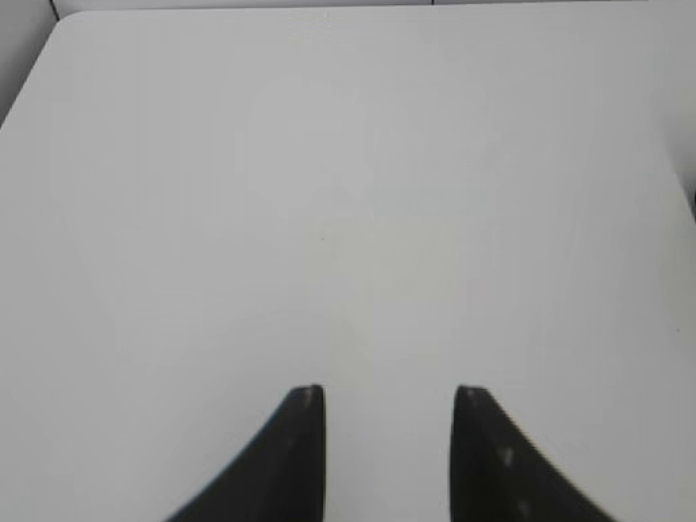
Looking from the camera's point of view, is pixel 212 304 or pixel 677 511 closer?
pixel 677 511

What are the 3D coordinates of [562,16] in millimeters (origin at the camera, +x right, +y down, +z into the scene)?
(204, -233, 626)

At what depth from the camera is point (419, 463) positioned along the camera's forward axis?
0.32m

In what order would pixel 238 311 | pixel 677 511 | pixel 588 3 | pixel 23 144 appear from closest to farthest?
pixel 677 511 < pixel 238 311 < pixel 23 144 < pixel 588 3

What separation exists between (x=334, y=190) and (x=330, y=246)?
0.06 metres

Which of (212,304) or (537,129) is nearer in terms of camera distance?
(212,304)

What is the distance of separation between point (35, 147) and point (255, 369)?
0.878ft

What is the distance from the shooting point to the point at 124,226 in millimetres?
441

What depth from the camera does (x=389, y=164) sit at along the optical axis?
0.48m

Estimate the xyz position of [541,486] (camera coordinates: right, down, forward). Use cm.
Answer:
(2.5, 2.9, 8.3)

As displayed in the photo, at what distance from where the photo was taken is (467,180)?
465 millimetres

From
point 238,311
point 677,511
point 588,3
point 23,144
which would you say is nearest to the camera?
point 677,511

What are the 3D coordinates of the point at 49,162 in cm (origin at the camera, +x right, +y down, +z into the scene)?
(-21.4, -7.1, 48.8)

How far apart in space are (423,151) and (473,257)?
11.2 cm

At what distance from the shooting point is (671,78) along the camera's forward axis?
54.9 centimetres

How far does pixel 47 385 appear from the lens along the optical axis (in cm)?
35.8

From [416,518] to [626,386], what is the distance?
13.5 centimetres

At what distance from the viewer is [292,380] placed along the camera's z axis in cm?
35.6

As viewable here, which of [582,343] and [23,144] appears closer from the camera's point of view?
[582,343]

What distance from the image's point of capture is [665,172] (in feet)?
1.52

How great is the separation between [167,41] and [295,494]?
1.928 ft

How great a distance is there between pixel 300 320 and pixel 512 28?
385 millimetres

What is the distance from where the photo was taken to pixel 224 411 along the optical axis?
1.131 ft
